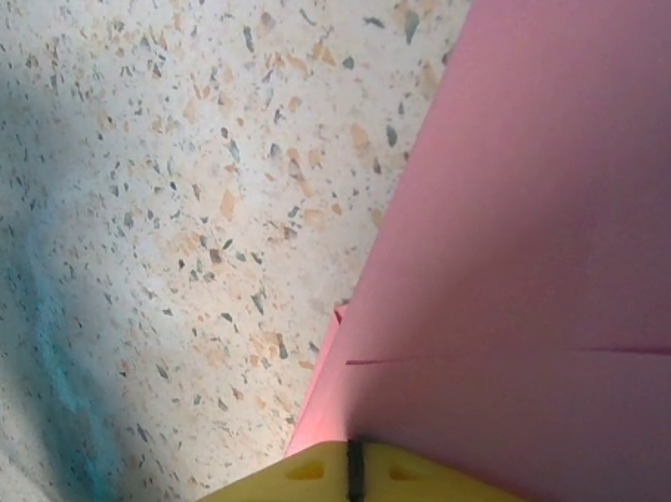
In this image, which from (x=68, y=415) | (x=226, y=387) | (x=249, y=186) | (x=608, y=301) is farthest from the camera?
(x=68, y=415)

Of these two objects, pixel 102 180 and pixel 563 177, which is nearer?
pixel 563 177

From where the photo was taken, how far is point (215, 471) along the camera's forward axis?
0.421 ft

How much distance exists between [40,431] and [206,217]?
0.478 ft

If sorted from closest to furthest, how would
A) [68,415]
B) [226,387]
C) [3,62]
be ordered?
[226,387] < [3,62] < [68,415]

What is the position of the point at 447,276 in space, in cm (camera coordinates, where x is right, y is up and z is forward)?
(1.4, -0.3, 7.3)

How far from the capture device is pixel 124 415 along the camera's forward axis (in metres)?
0.153

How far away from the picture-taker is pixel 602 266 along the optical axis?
0.059 metres

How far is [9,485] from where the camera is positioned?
255 millimetres

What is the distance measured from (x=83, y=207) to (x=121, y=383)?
0.046 metres

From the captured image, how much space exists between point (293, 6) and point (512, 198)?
1.58 inches

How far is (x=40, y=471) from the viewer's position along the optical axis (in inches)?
8.56

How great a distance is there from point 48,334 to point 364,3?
0.479 feet

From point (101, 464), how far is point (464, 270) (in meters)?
0.148

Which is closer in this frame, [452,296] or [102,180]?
[452,296]

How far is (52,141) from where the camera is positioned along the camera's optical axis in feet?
0.452

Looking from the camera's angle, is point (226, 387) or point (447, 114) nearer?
point (447, 114)

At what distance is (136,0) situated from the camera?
10.2cm

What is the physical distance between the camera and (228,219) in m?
0.101

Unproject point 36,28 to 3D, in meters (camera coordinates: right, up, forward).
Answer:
(-0.066, 0.049, 0.129)

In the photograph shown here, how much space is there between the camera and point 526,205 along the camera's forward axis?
0.208 feet

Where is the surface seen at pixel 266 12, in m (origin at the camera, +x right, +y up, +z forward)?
(-0.010, 0.034, 0.083)
